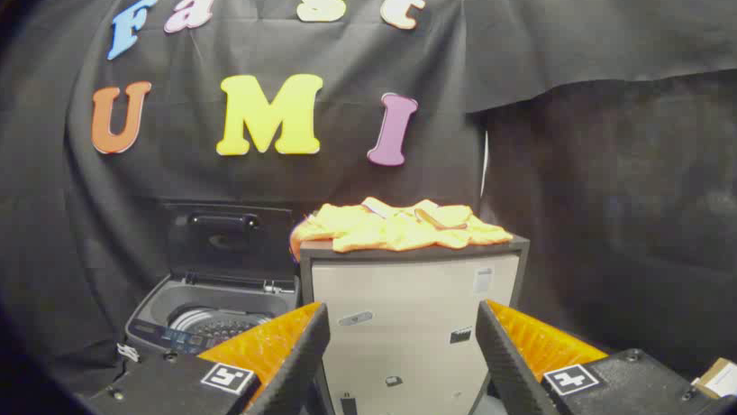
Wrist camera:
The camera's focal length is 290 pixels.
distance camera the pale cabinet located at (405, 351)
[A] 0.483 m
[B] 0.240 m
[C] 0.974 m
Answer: A
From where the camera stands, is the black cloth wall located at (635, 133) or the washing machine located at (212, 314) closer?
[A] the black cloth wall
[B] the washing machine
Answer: A
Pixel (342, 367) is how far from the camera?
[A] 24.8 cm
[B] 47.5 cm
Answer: B
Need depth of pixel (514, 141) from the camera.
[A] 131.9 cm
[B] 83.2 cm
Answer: B
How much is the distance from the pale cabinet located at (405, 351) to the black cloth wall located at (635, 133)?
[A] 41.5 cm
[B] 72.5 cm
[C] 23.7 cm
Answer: B
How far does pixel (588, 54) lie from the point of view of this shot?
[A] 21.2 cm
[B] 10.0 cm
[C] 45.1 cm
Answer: C
